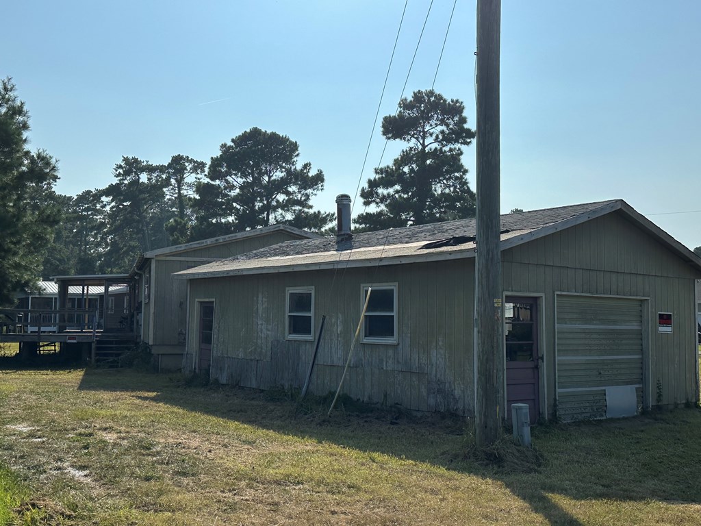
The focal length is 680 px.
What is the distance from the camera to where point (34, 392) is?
14344 mm

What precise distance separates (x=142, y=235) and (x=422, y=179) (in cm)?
3530

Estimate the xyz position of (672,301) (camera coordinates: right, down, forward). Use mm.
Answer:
(6394, 768, 13555)

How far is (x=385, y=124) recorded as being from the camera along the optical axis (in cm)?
4091

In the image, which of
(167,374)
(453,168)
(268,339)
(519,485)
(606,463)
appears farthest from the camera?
(453,168)

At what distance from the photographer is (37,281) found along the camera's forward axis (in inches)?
766

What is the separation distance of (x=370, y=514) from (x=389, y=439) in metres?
3.85

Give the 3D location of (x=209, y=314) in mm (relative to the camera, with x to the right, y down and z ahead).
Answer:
(-3631, 1334, 17625)

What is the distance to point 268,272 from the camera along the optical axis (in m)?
14.3

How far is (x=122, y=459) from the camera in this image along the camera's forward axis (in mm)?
7547

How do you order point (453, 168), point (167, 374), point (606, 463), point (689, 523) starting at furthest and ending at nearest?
point (453, 168)
point (167, 374)
point (606, 463)
point (689, 523)

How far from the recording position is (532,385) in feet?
35.6

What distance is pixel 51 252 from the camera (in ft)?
196

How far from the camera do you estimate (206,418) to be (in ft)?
36.3

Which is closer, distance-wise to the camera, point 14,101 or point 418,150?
point 14,101

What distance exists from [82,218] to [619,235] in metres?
60.9

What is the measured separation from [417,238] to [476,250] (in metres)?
5.09

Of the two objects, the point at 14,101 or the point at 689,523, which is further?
the point at 14,101

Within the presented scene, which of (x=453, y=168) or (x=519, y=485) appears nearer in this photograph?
(x=519, y=485)

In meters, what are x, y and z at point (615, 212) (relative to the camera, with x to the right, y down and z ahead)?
(4.76, -0.90, 12.27)

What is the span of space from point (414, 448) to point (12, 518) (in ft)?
16.6

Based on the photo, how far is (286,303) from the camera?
14.3m

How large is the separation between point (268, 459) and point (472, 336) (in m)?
3.93
